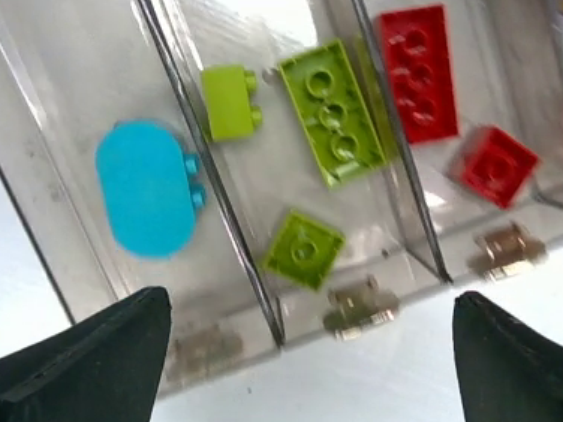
When the surface at (59, 144) and the surface at (538, 403) are compared by camera distance, the farther is the surface at (59, 144).
The distance between the lens and the surface at (409, 132) is 0.285 metres.
The surface at (83, 187) lies at roughly 0.298 metres from the camera.
When the surface at (396, 377) and the surface at (119, 196) are compared by camera distance, the farther is the surface at (396, 377).
The distance between the lens and the surface at (493, 243) is 0.281 metres.
A string stretched from the surface at (396, 377) to the surface at (493, 243) would measure 0.100 metres.
As the crow flies, the surface at (538, 403) to the surface at (59, 144) is 0.263 metres.
